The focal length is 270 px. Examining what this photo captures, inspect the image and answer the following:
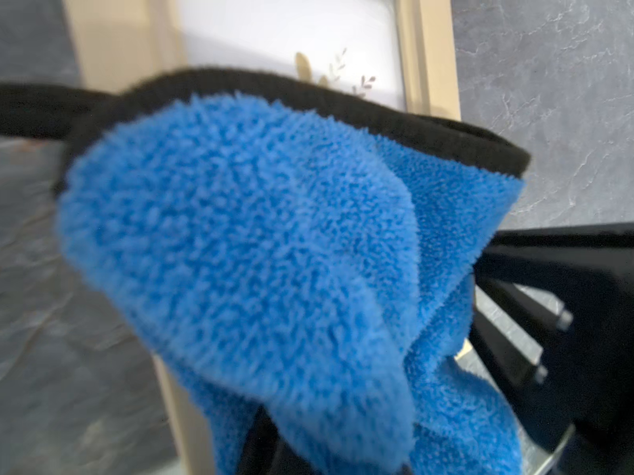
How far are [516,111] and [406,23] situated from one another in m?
0.114

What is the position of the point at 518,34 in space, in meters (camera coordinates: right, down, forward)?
(0.142, -0.134, 0.178)

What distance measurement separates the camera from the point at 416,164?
0.072m

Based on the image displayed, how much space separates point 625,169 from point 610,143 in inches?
2.05

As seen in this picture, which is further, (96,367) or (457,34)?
(457,34)

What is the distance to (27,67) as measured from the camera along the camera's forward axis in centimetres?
7.7

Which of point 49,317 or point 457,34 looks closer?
point 49,317

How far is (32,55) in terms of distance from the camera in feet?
0.253

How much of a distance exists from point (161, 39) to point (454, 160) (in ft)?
0.315

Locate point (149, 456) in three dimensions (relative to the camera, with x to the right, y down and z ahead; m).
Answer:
(-0.057, 0.071, 0.096)

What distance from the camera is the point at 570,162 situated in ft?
0.730

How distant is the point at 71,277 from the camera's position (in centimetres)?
8.4

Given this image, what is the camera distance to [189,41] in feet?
0.298

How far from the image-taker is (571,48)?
214 mm

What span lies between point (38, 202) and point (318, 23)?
114 mm

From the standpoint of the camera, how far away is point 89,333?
0.285ft

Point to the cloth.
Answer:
(259, 255)

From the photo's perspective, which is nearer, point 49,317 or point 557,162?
point 49,317
